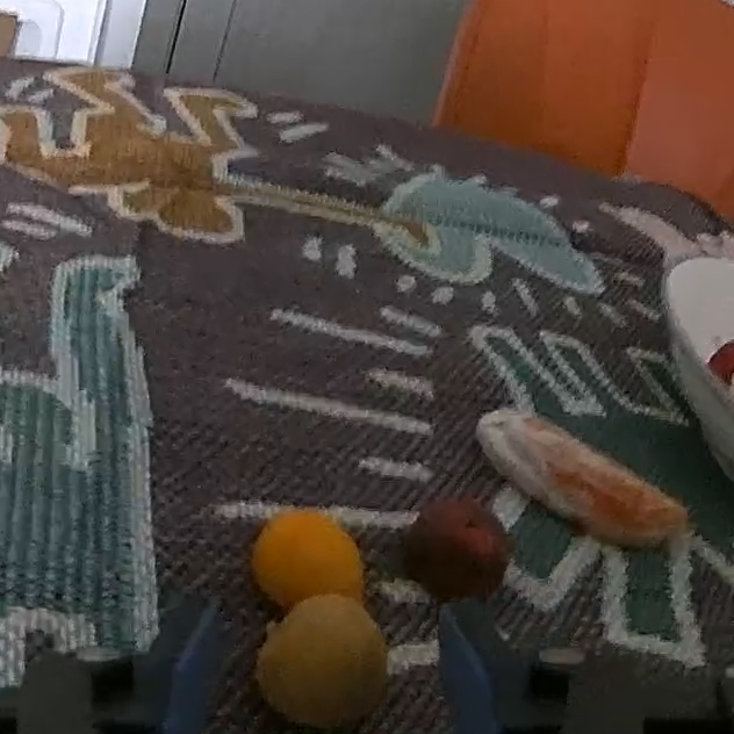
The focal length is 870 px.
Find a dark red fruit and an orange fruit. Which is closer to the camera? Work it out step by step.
Dark red fruit: at (458, 547), depth ≈ 20.3 cm
Orange fruit: at (307, 559), depth ≈ 18.3 cm
Depths: 18.3 < 20.3
Closer to the camera: orange fruit
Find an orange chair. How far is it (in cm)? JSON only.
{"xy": [635, 69], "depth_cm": 78.5}
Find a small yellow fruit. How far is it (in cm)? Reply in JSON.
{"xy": [322, 661], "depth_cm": 16.2}
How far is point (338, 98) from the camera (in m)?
1.693
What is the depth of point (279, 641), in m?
0.166
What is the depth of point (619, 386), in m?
0.322
